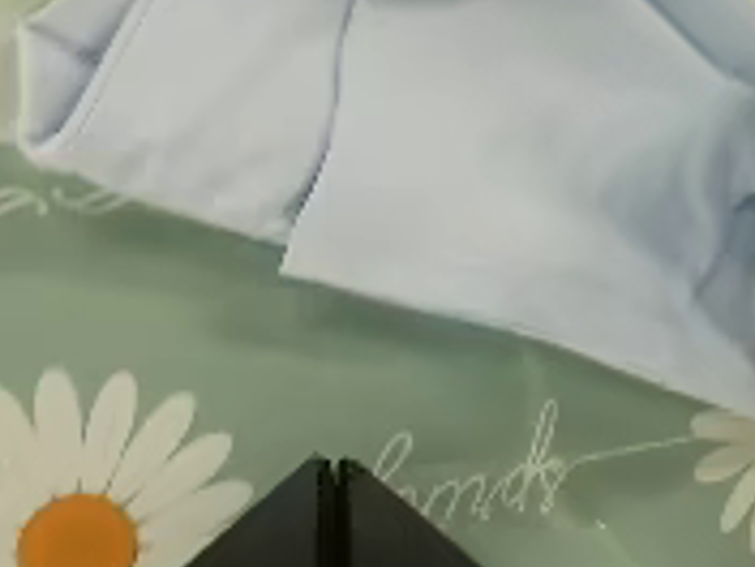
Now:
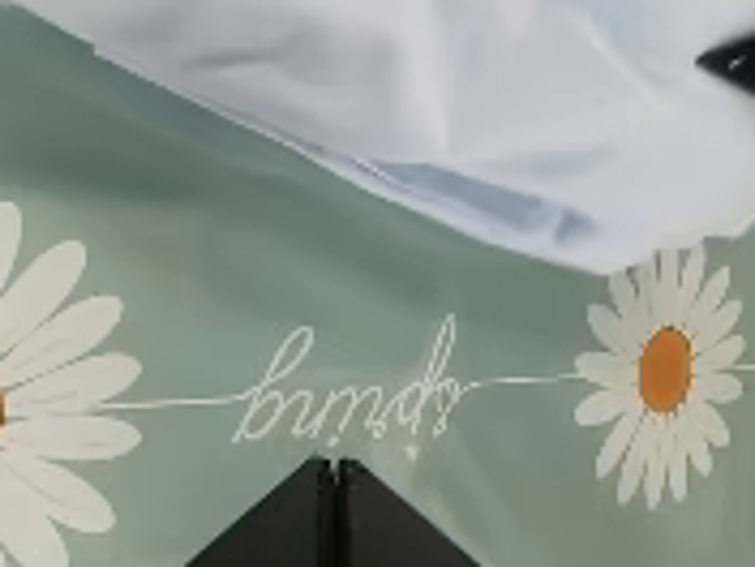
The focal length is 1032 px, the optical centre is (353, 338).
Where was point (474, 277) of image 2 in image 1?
[573, 359]
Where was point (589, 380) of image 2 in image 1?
[707, 438]
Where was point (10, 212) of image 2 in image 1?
[126, 379]
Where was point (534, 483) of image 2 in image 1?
[652, 543]
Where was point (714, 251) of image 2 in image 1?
out of view
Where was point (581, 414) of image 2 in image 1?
[701, 472]
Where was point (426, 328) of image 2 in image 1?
[527, 414]
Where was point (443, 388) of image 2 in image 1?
[548, 468]
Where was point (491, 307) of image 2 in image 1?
[593, 385]
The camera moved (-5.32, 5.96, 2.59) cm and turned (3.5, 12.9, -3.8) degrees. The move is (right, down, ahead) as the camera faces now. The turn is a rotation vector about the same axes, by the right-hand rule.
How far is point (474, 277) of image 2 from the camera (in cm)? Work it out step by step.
Match in image 1: (573, 359)
Lens distortion: small
With the camera's turn undone = (573, 359) rotated by (-3.5, -12.9, 3.8) degrees = (334, 428)
Disparity in y = 428 − 277 = 151 px
Pixels from centre = 428 − 338 = 90 px
Depth = (focal length × move down − pixels from centre × move ahead) / disparity = (1032 × 5.96 − 90 × 2.59) / 151 = (6150.72 − 233.1) / 151 = 5917.62 / 151 = 39.2 cm
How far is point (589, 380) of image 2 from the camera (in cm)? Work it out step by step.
Match in image 1: (707, 438)
Lens distortion: small
With the camera's turn undone = (707, 438) rotated by (-3.5, -12.9, 3.8) degrees = (455, 511)
Disparity in x = 455 − 589 = -134 px
Pixels from centre = 455 − 353 = 102 px
Depth = (focal length × move right − pixels from centre × move ahead) / disparity = (1032 × (-5.32) − 102 × 2.59) / (-134) = (-5490.24 − 264.18) / (-134) = -5754.42 / (-134) = 42.9 cm
